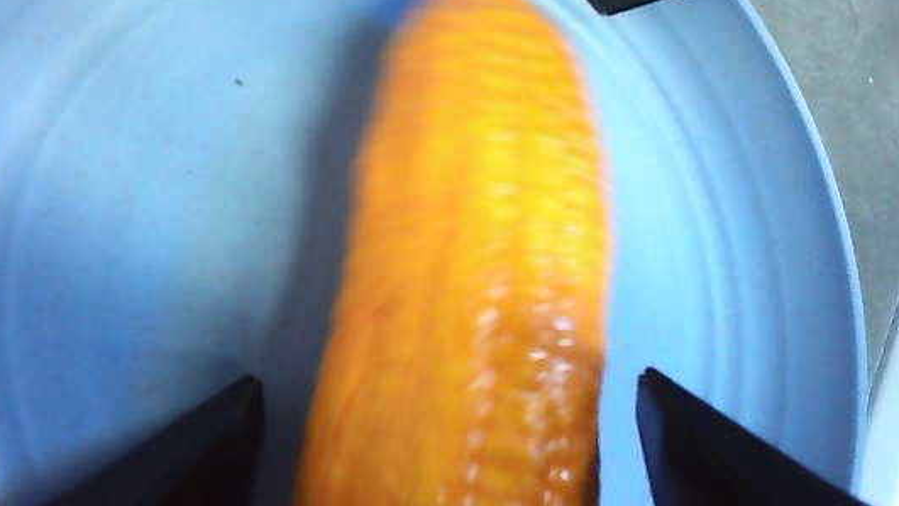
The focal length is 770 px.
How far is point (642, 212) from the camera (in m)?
0.188
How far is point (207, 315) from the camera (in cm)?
14.1
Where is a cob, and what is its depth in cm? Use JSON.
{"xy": [474, 359], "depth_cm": 10.9}
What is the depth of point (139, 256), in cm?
13.6
